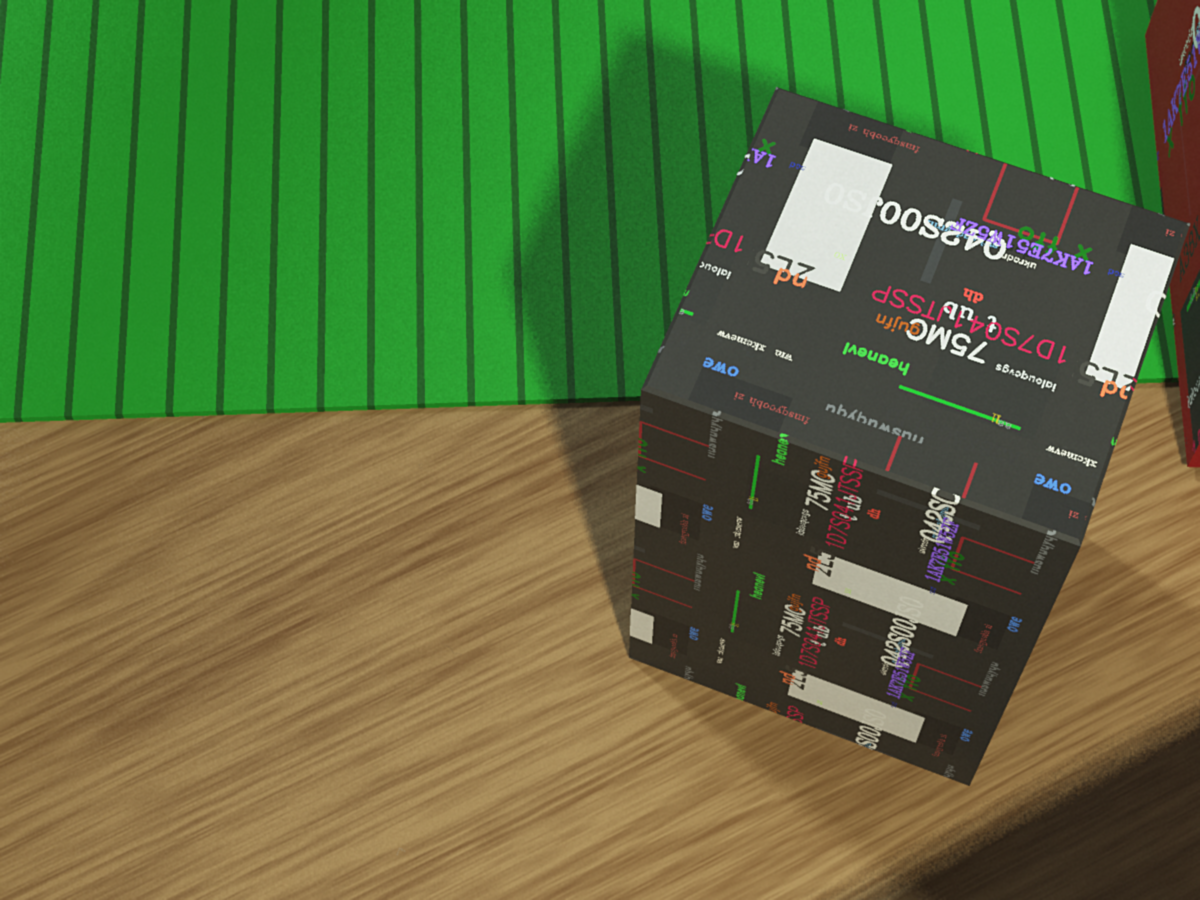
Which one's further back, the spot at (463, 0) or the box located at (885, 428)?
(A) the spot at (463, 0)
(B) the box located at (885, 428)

A

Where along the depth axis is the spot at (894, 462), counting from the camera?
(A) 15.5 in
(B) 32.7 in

A

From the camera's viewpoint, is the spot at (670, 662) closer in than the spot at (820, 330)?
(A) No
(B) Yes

A

